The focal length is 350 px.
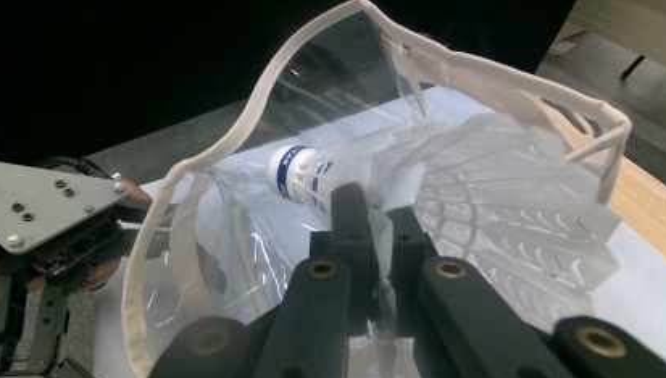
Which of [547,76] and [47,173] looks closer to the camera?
[47,173]

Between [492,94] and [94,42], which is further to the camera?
[94,42]

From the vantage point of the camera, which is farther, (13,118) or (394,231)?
(13,118)

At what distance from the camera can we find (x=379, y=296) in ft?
0.271

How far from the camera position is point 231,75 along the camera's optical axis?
49.54 inches

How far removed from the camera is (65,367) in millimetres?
205

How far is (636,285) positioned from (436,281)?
1.144 feet

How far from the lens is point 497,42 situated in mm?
1260

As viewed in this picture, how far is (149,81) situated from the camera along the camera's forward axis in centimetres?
115.2

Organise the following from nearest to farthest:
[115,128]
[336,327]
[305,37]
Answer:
1. [336,327]
2. [305,37]
3. [115,128]

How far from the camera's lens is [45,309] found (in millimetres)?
213

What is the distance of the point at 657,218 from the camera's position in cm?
36.5

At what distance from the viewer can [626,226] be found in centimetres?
34.0

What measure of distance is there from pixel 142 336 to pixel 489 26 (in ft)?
4.620

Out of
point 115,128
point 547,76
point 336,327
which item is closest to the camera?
point 336,327

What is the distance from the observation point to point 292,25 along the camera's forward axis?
1.210 metres

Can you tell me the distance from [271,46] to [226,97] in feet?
0.847

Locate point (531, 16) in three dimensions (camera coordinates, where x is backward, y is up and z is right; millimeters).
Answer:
(-1114, 550, 635)

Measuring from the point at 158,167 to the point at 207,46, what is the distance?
461mm

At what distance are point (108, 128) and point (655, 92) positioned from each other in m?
2.164

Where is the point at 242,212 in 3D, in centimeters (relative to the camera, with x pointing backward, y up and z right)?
(-37.6, -2.5, -9.7)

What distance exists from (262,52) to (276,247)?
1061 millimetres

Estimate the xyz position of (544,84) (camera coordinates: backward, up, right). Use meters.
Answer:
(-0.179, 0.053, 0.108)
